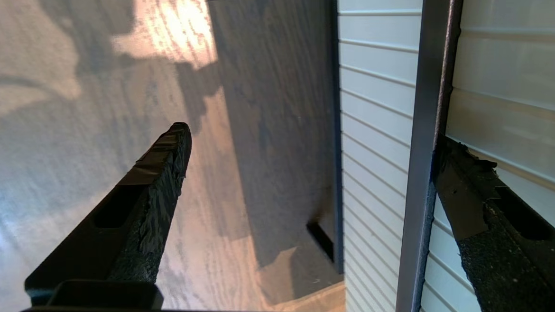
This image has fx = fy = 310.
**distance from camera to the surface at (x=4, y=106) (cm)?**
The distance from the camera to the surface at (x=4, y=106) is 29.8 cm.

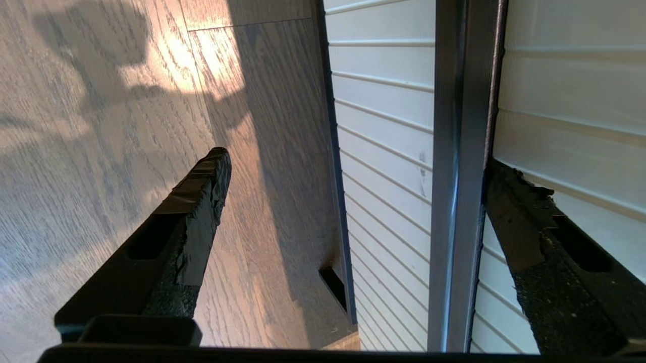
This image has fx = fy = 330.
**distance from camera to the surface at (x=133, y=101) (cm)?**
The distance from the camera to the surface at (x=133, y=101) is 31.2 cm.

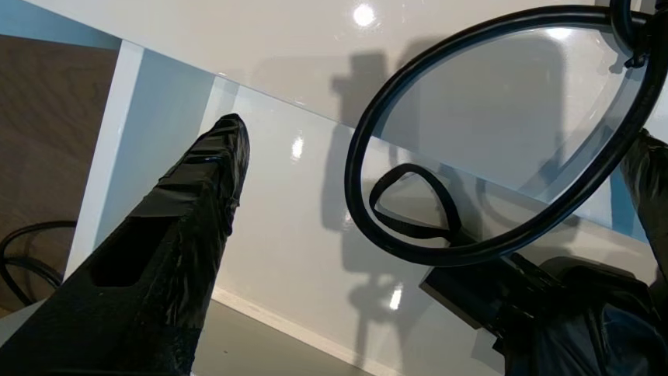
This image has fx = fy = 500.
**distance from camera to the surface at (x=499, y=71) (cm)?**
The distance from the camera to the surface at (x=499, y=71) is 13.2 cm.

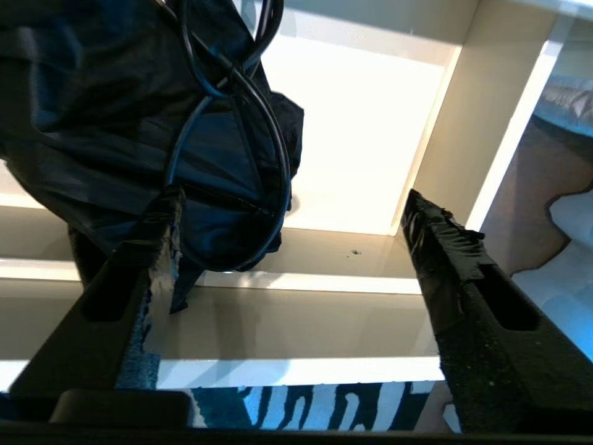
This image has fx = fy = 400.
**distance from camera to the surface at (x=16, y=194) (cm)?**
The distance from the camera to the surface at (x=16, y=194) is 23.7 cm.

